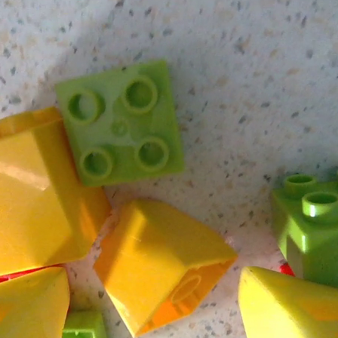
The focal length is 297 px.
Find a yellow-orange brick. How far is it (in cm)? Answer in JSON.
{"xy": [160, 264], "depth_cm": 8.6}
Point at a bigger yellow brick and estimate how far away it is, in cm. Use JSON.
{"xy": [19, 192], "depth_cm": 7.9}
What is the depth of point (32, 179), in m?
0.077
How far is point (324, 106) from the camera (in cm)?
9.3
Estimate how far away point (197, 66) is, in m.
0.094
